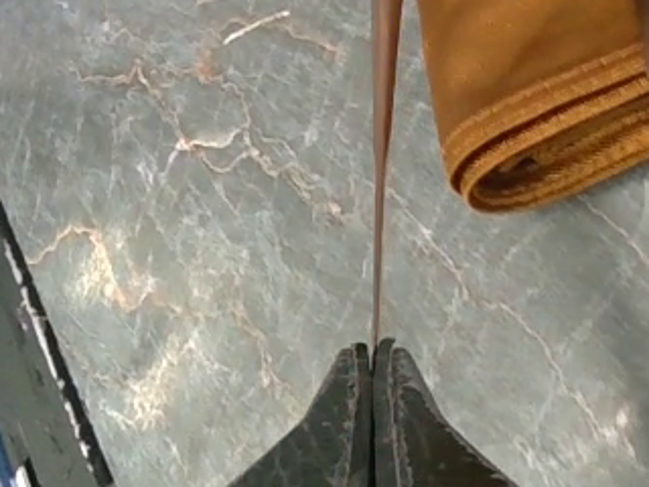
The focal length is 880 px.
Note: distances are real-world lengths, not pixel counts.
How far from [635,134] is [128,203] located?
8.29 inches

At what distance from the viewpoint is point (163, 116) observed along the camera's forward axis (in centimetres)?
31.4

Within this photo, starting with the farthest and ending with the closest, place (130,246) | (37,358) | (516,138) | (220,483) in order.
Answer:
(37,358) → (130,246) → (220,483) → (516,138)

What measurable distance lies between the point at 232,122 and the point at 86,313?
0.359 feet

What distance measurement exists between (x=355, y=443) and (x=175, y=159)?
0.218 meters

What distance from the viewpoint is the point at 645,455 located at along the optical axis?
0.536 ft

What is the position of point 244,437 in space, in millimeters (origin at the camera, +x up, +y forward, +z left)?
(-57, 260, 23)

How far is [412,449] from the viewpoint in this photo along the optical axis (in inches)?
3.83

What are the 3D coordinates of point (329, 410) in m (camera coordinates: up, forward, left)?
(-0.021, 0.111, -0.001)

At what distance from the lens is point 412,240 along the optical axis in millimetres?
217

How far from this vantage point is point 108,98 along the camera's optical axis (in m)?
0.347

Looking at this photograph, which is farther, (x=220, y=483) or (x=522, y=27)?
(x=220, y=483)

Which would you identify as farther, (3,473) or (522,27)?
(3,473)

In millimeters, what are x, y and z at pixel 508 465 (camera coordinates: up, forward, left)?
(-49, 188, -40)

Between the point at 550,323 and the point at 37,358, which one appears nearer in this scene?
the point at 550,323

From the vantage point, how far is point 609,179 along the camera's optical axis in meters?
0.176

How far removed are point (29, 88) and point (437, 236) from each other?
0.855ft

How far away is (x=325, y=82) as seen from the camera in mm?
249

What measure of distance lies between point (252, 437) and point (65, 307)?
0.433 feet

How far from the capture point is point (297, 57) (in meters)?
0.259

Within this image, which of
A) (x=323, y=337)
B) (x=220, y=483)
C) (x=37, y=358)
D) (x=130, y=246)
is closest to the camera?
(x=323, y=337)

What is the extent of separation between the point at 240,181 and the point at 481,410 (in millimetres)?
115

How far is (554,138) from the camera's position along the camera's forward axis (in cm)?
16.4
